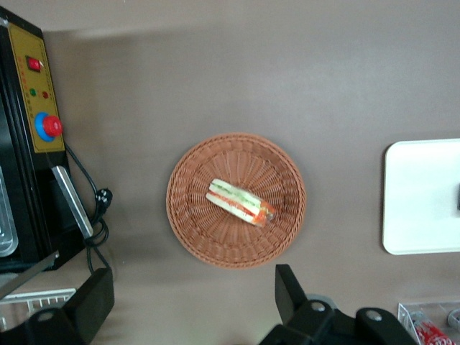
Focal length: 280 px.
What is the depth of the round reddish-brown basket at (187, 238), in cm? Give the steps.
True span ~ 29.3 cm
Opposite edges: (166, 200), (305, 200)
Apparent span = 305 - 166 = 139 px
Distance = focal length * true span / apparent span = 280 * 29.3 / 139 = 59.0 cm
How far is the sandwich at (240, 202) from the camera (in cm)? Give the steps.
True span ~ 5.1 cm
Opposite edges: (233, 214), (247, 191)
Apparent span = sqrt((247 - 233)**2 + (214 - 191)**2) = 27 px
Distance = focal length * true span / apparent span = 280 * 5.1 / 27 = 52.9 cm
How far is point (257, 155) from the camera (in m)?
0.610
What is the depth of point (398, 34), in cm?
59.1
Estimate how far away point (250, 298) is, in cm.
67.5
